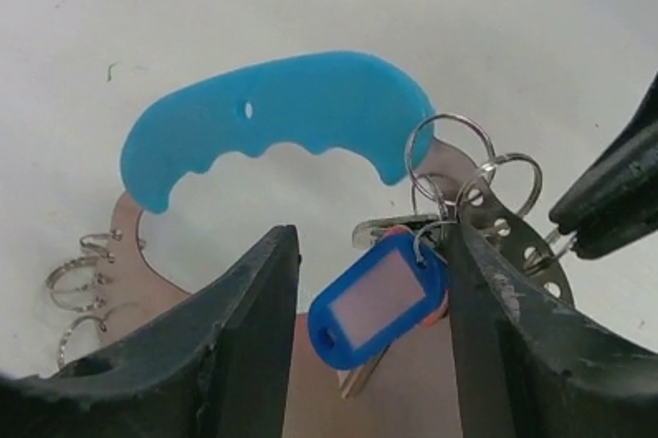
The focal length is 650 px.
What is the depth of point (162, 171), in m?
0.205
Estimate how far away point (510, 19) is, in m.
0.362
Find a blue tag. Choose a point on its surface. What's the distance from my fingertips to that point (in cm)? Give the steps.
Where the fingertips would meet: at (369, 237), depth ≈ 14.9 cm
Blue tag: at (379, 304), depth ≈ 15.8 cm
Ahead = object depth - fingertip depth = 15.8 - 14.9 = 0.9 cm
Right of the fingertips ≈ 0.2 cm
Down from the fingertips ≈ 1.8 cm
Distance = sqrt(ahead^2 + right^2 + down^2) = sqrt(0.9^2 + 0.2^2 + 1.8^2) = 2.0 cm
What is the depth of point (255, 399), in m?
0.095
